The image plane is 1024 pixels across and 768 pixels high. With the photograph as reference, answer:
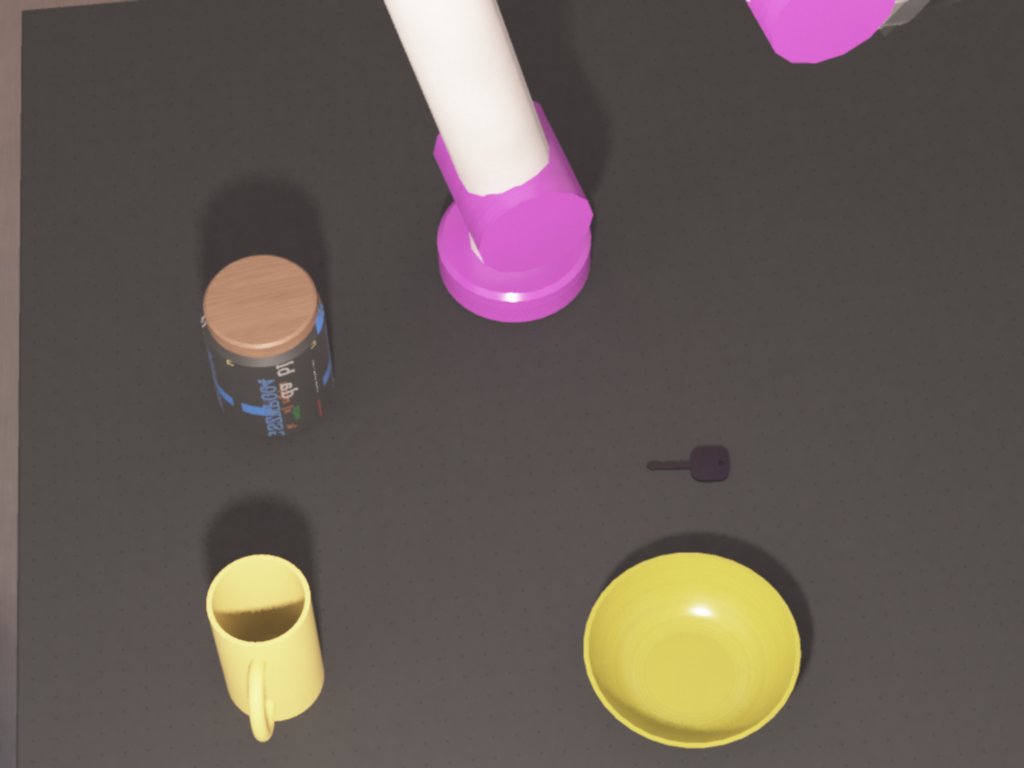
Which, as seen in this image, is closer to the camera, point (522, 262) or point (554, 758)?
point (554, 758)

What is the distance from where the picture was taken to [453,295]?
72.48 inches

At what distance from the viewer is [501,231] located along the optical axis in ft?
5.712

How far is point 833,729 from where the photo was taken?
5.425 ft

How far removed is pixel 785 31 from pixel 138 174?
0.593 metres

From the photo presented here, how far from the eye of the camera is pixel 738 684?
166.8cm

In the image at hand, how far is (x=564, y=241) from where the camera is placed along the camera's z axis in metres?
1.780

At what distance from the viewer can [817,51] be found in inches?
61.89

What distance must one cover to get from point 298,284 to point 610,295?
0.257m

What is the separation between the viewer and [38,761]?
165.2 cm

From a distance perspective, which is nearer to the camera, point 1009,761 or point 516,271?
point 1009,761

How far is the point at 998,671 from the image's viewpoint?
5.493ft

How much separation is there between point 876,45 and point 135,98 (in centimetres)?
58.8

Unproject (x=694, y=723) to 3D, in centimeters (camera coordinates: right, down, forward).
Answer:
(12.2, 22.6, 165.3)

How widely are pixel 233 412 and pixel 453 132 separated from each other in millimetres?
266

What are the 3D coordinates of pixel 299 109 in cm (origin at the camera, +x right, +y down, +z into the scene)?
(-16.7, -21.5, 194.7)

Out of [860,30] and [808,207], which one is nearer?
[860,30]

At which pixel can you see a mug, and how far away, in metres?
(264, 615), 1.671 metres

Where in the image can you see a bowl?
[692, 650]
